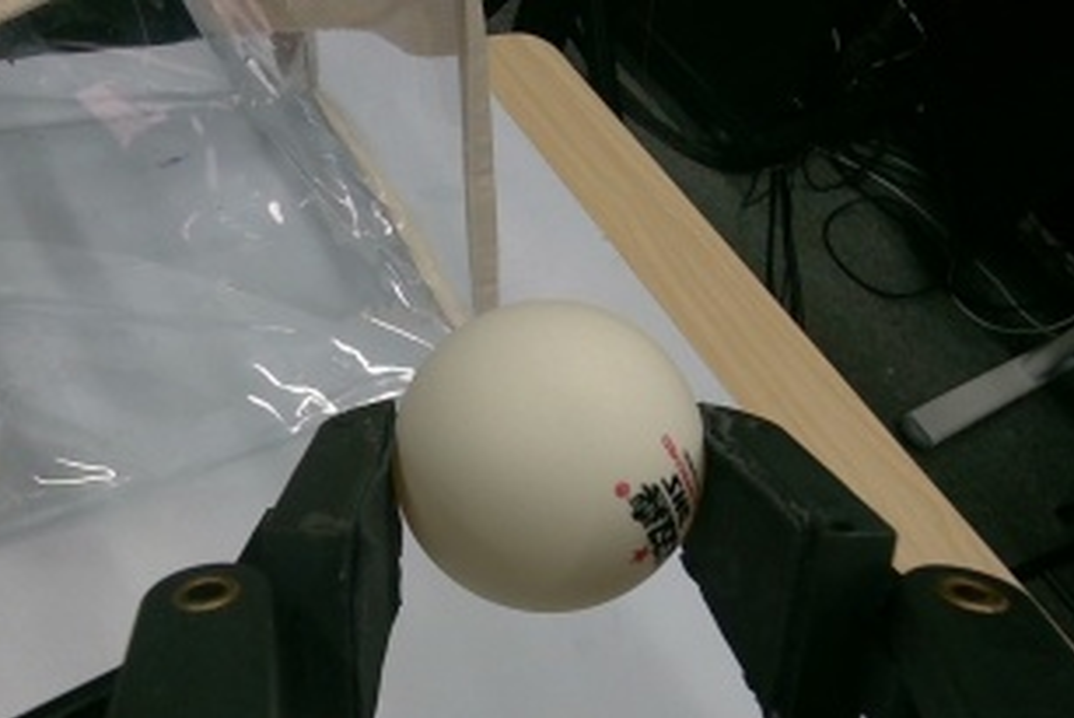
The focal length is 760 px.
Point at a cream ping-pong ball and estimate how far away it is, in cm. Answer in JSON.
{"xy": [547, 425], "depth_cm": 7.7}
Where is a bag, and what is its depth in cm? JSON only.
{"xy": [120, 236], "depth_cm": 33.9}
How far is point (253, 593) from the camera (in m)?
0.07
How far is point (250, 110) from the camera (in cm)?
39.9
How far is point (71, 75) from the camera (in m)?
0.38
